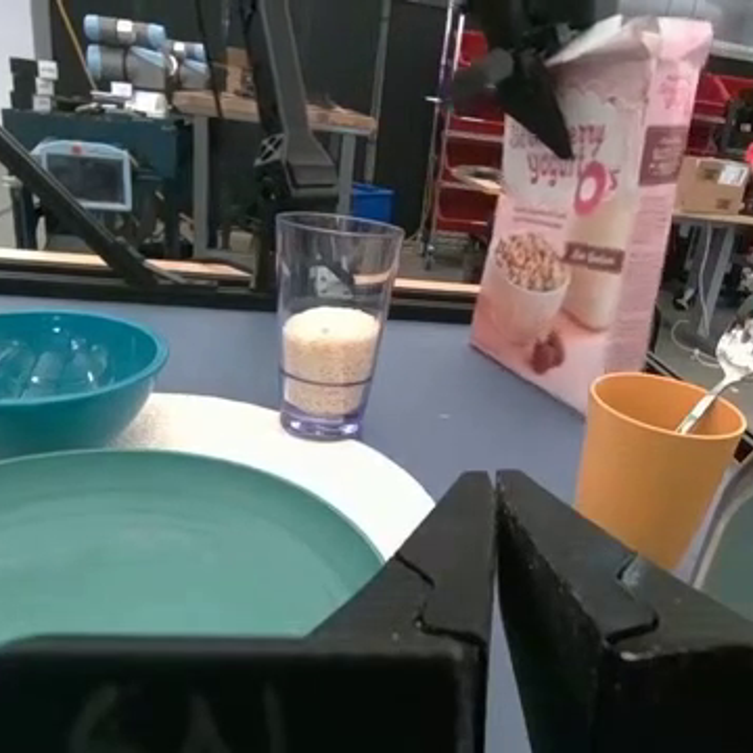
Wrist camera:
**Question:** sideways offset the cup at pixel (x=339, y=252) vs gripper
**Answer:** left 0.063 meters

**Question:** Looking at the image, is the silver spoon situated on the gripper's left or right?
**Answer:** right

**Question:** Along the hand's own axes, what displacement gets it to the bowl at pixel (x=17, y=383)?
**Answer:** left 0.275 meters; down 0.100 meters; forward 0.311 meters

